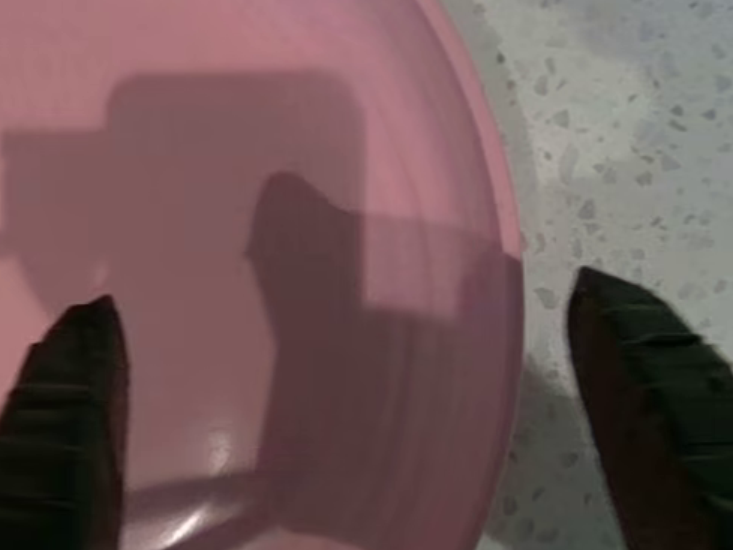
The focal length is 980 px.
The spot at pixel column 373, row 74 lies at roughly 18.8cm from the camera.
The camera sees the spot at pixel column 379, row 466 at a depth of 17.9cm.
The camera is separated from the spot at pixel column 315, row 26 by 18.9cm.
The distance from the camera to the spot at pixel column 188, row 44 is 19.0cm.
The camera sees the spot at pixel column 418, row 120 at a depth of 18.4cm.
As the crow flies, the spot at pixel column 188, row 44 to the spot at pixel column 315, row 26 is 2.5cm.
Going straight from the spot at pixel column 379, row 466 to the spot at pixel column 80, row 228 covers 7.4cm.
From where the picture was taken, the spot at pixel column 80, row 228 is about 18.7cm away.
